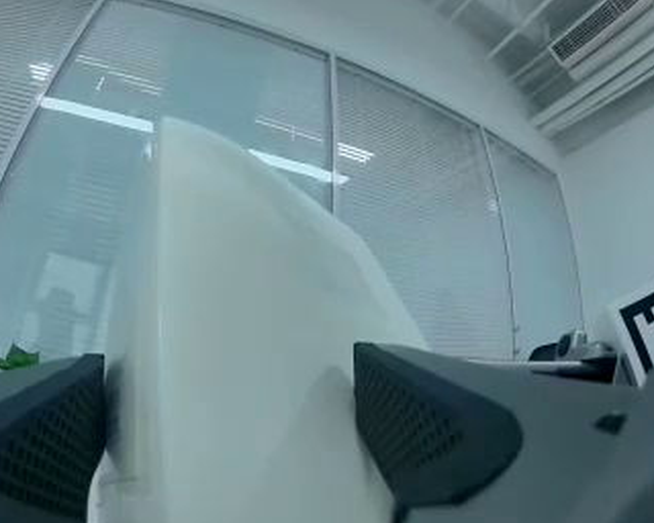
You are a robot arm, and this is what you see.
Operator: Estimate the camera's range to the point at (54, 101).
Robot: About 59.0 cm
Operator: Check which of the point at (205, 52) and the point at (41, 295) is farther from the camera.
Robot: The point at (205, 52)
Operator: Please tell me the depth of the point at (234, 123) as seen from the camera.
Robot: About 90.9 cm
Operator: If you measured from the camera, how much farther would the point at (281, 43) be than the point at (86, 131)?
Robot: About 43.5 cm
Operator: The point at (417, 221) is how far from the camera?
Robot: About 124.1 cm
